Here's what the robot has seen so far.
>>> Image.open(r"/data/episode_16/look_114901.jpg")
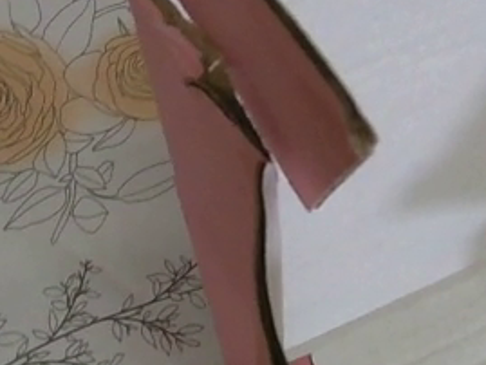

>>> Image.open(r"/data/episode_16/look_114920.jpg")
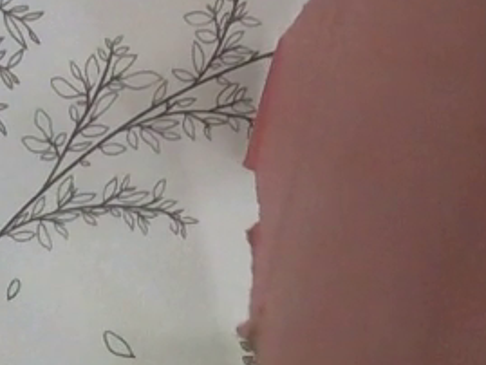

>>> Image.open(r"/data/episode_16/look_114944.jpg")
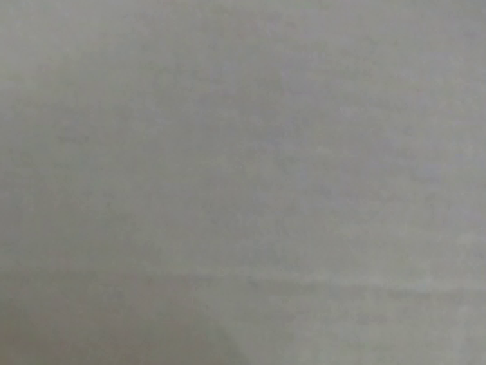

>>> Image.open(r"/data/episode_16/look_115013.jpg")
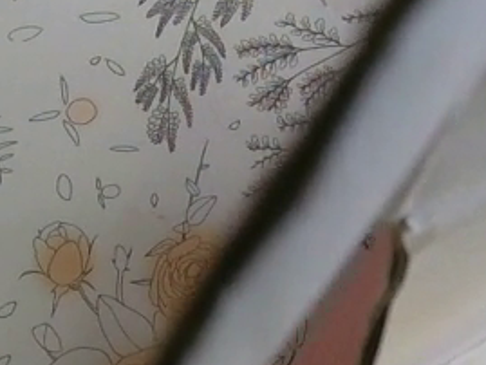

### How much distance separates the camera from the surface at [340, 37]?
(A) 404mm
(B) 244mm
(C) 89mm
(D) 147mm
B

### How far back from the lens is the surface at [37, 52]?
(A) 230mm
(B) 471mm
A

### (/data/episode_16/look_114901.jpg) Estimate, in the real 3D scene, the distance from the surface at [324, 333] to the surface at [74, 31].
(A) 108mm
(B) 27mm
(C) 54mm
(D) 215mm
A

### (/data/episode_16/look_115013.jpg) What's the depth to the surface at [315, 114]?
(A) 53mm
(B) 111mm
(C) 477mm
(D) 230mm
D

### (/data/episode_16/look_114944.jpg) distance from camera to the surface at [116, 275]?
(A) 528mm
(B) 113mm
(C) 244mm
B

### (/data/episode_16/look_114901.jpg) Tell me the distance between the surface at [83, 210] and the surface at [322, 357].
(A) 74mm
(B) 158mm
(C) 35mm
A

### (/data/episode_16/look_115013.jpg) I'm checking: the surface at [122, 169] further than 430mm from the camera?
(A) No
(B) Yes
A

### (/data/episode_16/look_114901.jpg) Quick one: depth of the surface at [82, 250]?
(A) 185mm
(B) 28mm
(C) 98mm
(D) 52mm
A

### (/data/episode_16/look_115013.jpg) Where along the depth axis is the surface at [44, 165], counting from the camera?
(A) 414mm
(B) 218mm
B

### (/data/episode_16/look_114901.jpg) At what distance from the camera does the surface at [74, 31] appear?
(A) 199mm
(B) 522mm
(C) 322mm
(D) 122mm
A

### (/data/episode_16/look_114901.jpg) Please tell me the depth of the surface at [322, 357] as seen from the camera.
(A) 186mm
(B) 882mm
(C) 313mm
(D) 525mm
A

